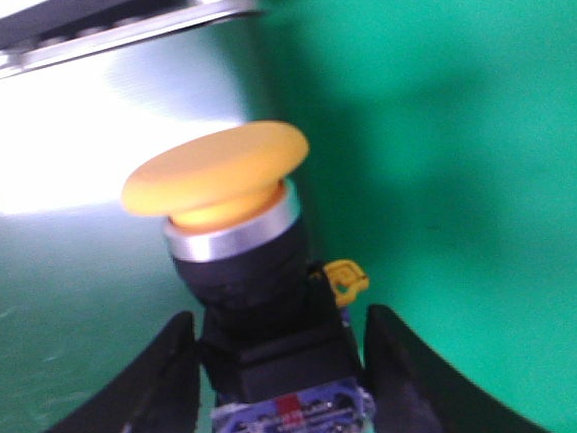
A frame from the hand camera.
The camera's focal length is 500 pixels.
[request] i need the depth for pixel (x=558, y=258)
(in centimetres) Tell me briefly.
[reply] Roughly 25 cm.
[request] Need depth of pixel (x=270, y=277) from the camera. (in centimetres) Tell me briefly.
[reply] Around 10 cm.
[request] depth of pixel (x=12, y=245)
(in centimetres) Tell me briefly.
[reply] Approximately 18 cm.
